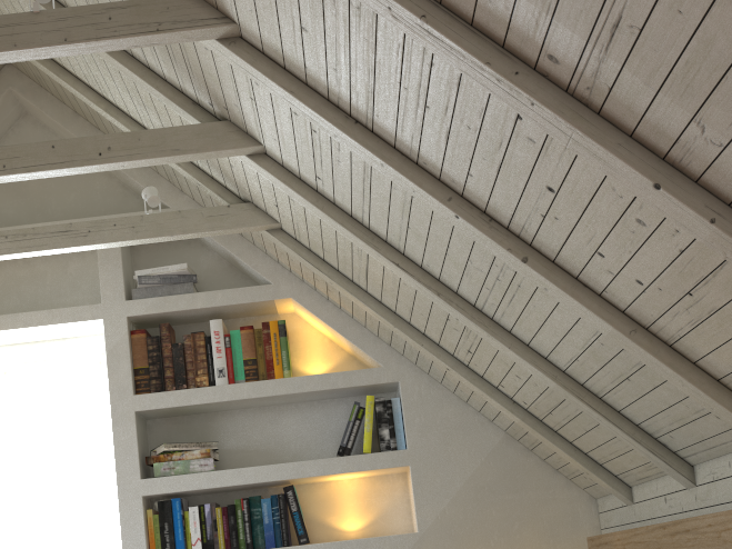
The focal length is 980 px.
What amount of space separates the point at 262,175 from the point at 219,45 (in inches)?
25.5

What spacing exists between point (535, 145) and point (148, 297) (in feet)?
7.91

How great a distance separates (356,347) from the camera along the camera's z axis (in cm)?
385

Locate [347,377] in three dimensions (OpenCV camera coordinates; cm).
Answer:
(-7, 40, 380)

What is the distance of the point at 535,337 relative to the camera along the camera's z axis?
2.63 m

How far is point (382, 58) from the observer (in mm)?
1942

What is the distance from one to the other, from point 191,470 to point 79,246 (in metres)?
0.95

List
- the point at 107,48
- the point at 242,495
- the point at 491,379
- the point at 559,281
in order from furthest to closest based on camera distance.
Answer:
1. the point at 242,495
2. the point at 491,379
3. the point at 107,48
4. the point at 559,281

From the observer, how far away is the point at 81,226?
341cm

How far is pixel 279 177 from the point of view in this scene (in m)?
2.87

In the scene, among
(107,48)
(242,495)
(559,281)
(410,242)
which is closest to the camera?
(559,281)

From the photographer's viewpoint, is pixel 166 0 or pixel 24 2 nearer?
pixel 166 0

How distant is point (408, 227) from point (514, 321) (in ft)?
1.24

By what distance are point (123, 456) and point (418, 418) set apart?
115 cm

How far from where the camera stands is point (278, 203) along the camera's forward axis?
3.23m

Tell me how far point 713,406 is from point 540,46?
949 mm

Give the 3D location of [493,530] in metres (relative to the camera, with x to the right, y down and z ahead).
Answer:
(0.49, 0.96, 3.62)

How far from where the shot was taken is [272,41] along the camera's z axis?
2222 mm

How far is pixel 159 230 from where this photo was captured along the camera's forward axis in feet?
11.2

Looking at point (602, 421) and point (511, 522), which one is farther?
point (511, 522)

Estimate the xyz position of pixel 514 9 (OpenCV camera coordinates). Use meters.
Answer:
(0.22, -0.38, 1.54)

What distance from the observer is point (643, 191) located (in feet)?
5.28
